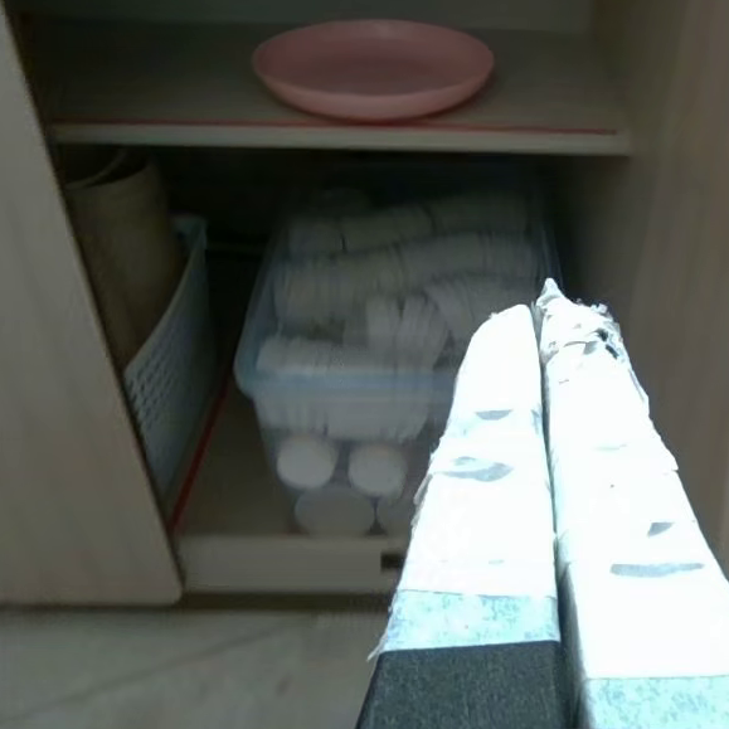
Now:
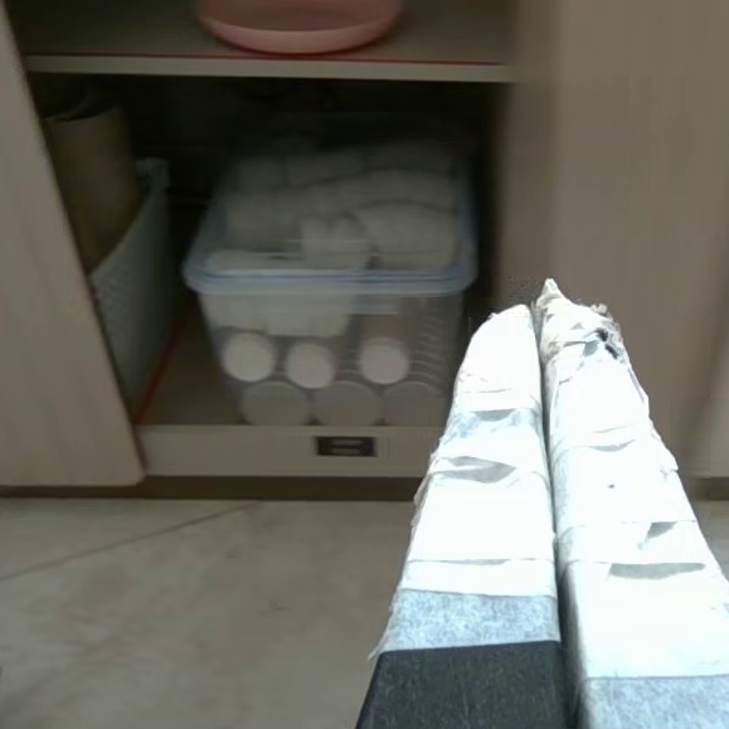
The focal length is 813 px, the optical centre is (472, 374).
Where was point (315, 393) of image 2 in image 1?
[381, 500]
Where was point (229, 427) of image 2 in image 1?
[281, 537]
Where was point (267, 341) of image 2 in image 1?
[328, 444]
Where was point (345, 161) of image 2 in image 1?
[409, 222]
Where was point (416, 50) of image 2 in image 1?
[515, 115]
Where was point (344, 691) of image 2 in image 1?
out of view
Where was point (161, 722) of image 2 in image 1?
out of view
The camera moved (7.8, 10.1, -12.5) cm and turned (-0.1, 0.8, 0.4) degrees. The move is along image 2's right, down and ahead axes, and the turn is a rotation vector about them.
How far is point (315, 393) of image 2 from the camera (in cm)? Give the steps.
In image 1: (381, 500)
Lens distortion: small
With the camera's turn undone = (381, 500) rotated by (0.1, -0.8, -0.4) degrees = (370, 499)
Parallax in y = 499 - 393 = 106 px
Pixels from centre = 499 - 374 = 125 px
Depth = (focal length × move down - pixels from centre × move ahead) / parallax = (813 × 10.1 - 125 × (-12.5)) / 106 = (8211.3 - (-1562.5)) / 106 = 9773.8 / 106 = 92.2 cm
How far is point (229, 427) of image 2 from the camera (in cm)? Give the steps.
In image 1: (281, 537)
Lens distortion: small
With the camera's turn undone = (281, 537) rotated by (0.1, -0.8, -0.4) degrees = (270, 537)
Parallax in y = 537 - 427 = 110 px
Pixels from centre = 537 - 374 = 163 px
Depth = (focal length × move down - pixels from centre × move ahead) / parallax = (813 × 10.1 - 163 × (-12.5)) / 110 = (8211.3 - (-2037.5)) / 110 = 10248.8 / 110 = 93.2 cm
